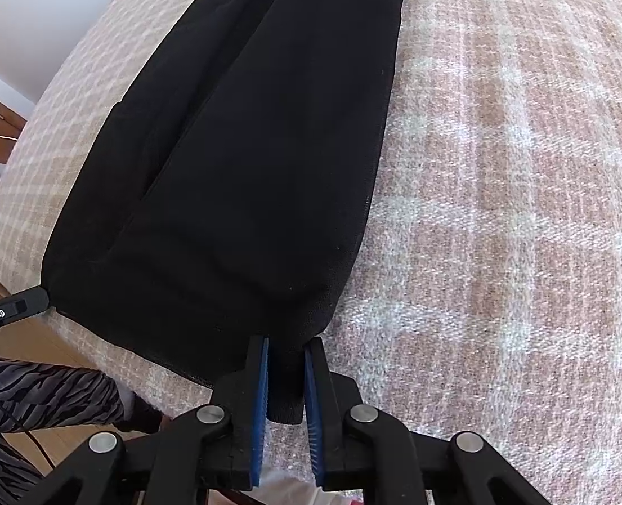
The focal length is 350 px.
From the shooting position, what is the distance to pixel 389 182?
140 mm

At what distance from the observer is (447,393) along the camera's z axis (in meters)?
0.107

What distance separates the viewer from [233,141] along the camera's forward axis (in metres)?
0.156

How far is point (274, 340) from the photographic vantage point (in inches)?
4.83

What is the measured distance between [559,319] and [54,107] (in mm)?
555

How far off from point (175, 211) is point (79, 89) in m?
0.333

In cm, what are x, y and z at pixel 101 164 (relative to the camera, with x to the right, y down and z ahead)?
(-14.5, -6.3, 20.4)

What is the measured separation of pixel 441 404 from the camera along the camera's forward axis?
106 millimetres

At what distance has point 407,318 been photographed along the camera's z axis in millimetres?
120

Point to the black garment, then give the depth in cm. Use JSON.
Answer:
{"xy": [244, 129], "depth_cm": 15.6}

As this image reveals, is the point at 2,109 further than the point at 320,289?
Yes

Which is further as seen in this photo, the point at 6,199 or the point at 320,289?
the point at 6,199

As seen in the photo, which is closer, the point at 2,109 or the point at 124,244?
the point at 124,244

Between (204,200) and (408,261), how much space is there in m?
0.093

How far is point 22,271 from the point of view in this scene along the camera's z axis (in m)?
0.235

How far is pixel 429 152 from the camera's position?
0.137m

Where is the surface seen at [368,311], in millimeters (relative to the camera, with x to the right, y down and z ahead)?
(22, 22, 126)

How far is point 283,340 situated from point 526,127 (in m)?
0.136
